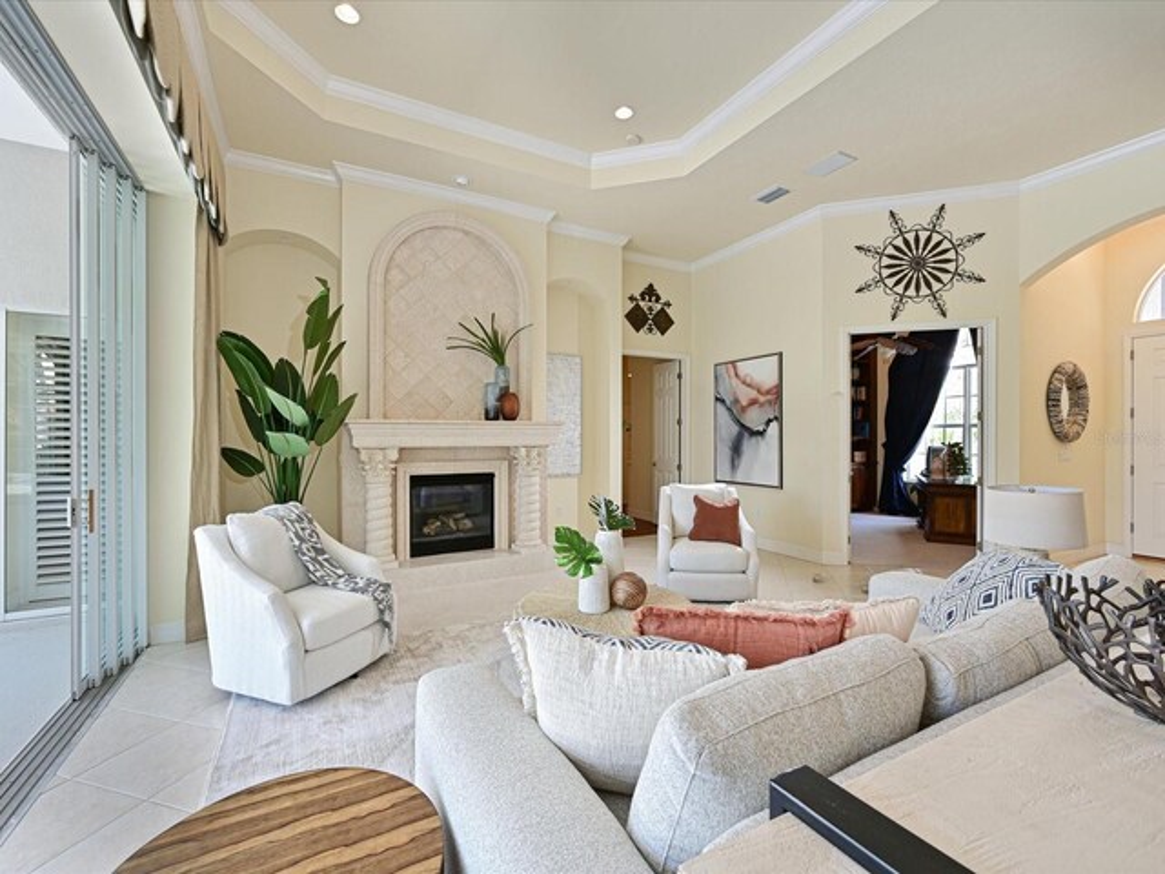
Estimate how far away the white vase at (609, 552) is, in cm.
285.7
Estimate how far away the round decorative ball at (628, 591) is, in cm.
274.5
